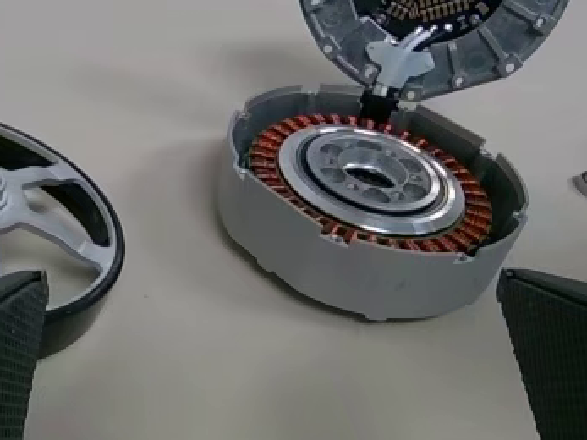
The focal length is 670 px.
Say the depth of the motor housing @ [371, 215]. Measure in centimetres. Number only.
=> 19.0
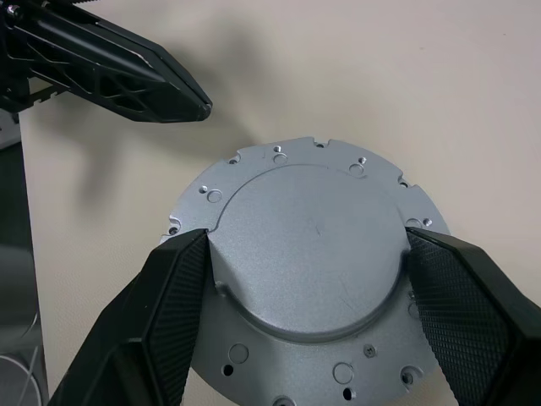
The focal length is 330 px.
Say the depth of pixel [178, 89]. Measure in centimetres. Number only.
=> 11.5
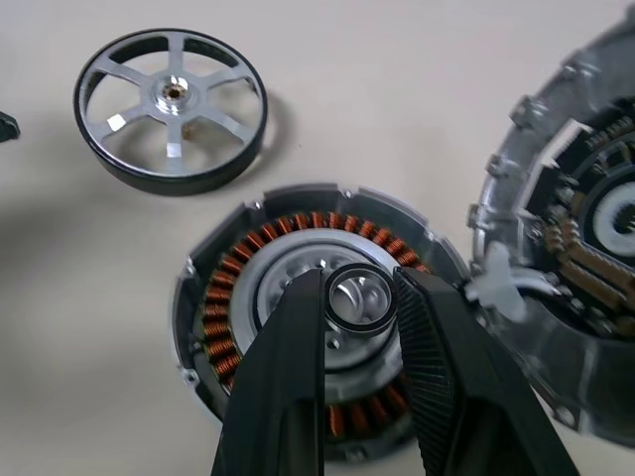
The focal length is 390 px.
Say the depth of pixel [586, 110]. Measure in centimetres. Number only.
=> 9.7
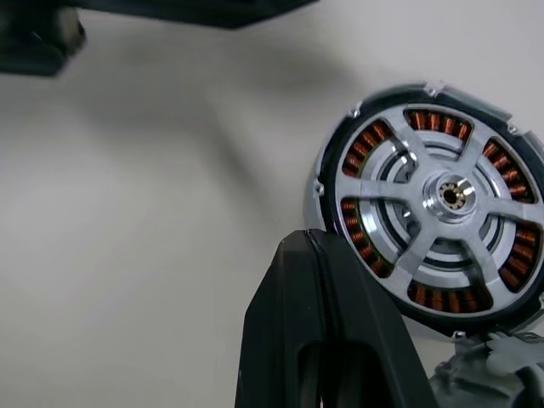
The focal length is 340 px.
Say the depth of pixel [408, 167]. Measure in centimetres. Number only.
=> 12.2
